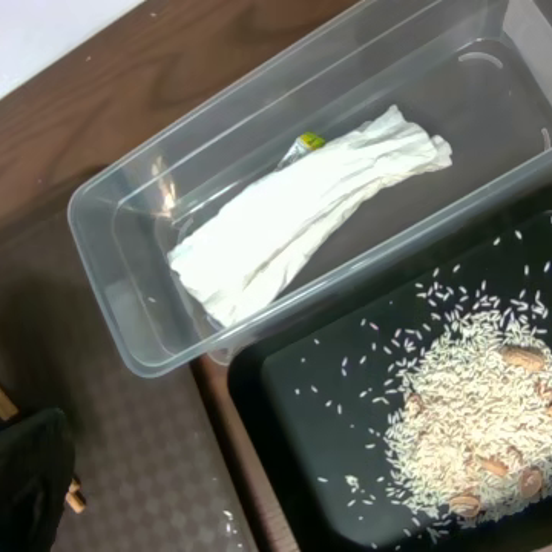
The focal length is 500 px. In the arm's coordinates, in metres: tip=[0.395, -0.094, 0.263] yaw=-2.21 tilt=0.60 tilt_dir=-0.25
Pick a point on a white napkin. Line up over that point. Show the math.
White napkin: at (239, 259)
Going straight down, the gripper lands at: (410, 369)
Gap right in the image ≈ -0.112 m
Gap up in the image ≈ 0.076 m
Image right, in the arm's axes = (cos(yaw), sin(yaw)) = (cos(-2.21), sin(-2.21)) = (-0.597, -0.803)
Image up, in the arm's axes = (-sin(yaw), cos(yaw)) = (0.803, -0.597)
Move = gap right × image right + gap up × image up = -0.112 × (-0.597, -0.803) + 0.076 × (0.803, -0.597) = (0.128, 0.045) m
New position = tip + move = (0.395, -0.094) + (0.128, 0.045) = (0.523, -0.049) m
Length of the move = √(0.128² + 0.045²) = 0.136 m
Lined up to begin with (within 0.02 m)? 0.136 ≥ 0.02, so no
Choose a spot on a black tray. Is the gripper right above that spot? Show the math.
Black tray: at (310, 439)
Going straight down, the gripper lands at: (410, 369)
Gap right in the image ≈ -0.073 m
Gap up in the image ≈ -0.052 m
Image right, in the arm's axes = (cos(yaw), sin(yaw)) = (cos(-2.21), sin(-2.21)) = (-0.597, -0.803)
Image up, in the arm's axes = (-sin(yaw), cos(yaw)) = (0.803, -0.597)
Move = gap right × image right + gap up × image up = -0.073 × (-0.597, -0.803) + (-0.052) × (0.803, -0.597) = (0.002, 0.090) m
New position = tip + move = (0.395, -0.094) + (0.002, 0.090) = (0.397, -0.004) m
Length of the move = √(0.002² + 0.090²) = 0.090 m
Lined up (within 0.02 m)? 0.090 ≥ 0.02, so no
